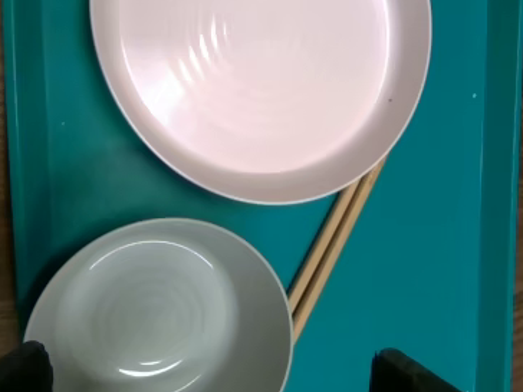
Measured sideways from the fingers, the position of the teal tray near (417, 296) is 0.132 meters to the right.
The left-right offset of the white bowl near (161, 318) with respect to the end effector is 0.026 meters to the left.
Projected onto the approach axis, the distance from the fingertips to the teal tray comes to 0.173 meters.
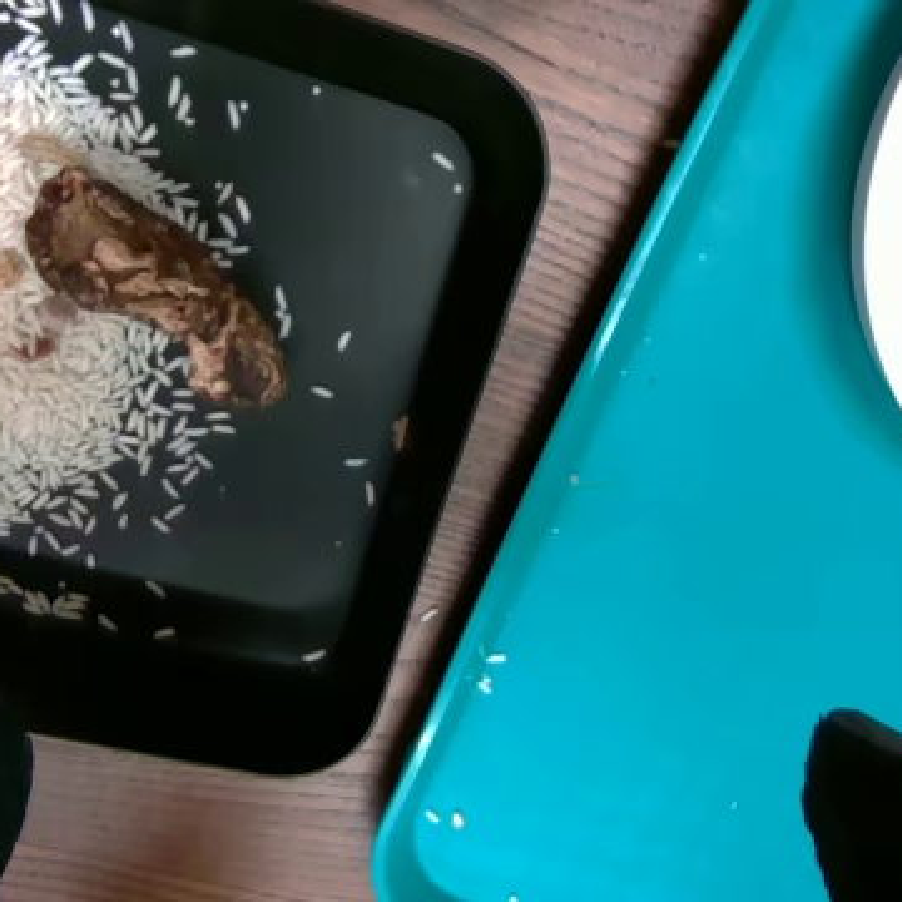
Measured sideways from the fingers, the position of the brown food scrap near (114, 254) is 0.071 meters to the left.
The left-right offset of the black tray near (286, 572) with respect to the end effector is 0.039 meters to the left.
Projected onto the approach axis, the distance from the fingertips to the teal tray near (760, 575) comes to 0.144 meters.
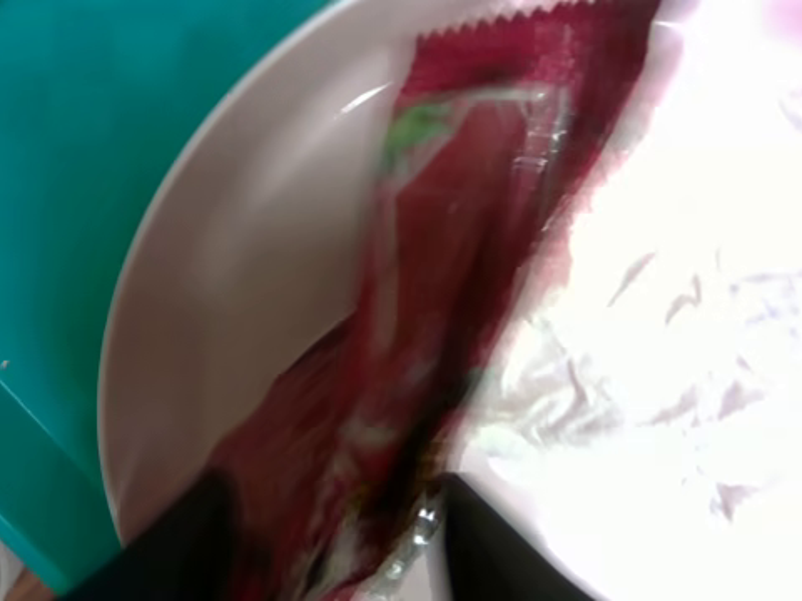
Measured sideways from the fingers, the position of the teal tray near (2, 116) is 0.066 meters to the left.
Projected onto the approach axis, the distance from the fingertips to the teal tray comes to 0.043 meters.
